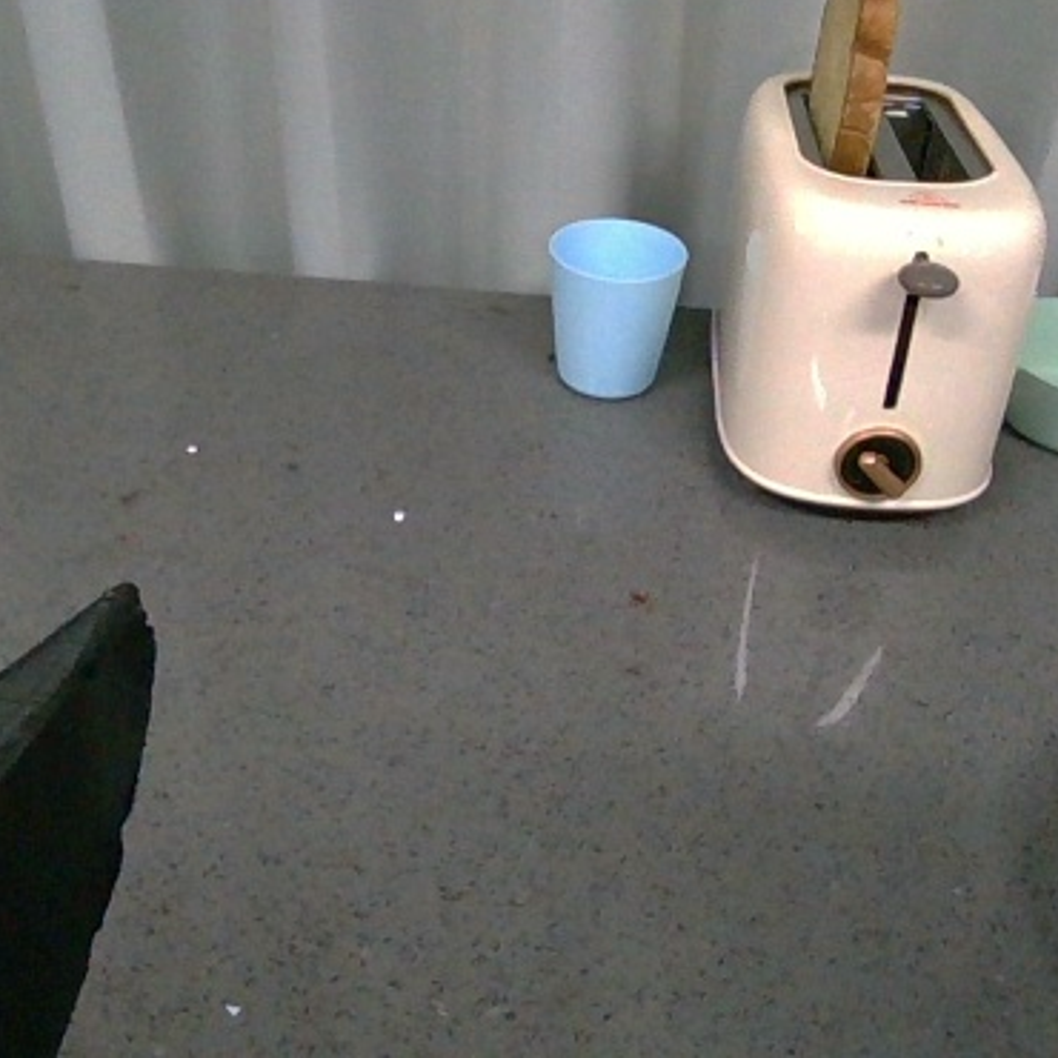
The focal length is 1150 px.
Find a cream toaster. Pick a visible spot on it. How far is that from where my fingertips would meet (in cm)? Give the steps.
Where the fingertips would meet: pixel (619, 629), depth ≈ 10.2 cm
Cream toaster: pixel (879, 298), depth ≈ 49.0 cm
Forward = object depth − fingertip depth = 49.0 − 10.2 = 38.8 cm
Right of the fingertips ≈ 14.6 cm
Down from the fingertips ≈ -6.0 cm
Distance = √(forward² + right² + down²) = √(38.8² + 14.6² + (-6.0)²) = 41.9 cm
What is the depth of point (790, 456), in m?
0.543
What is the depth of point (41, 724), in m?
0.079
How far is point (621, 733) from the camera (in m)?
0.443
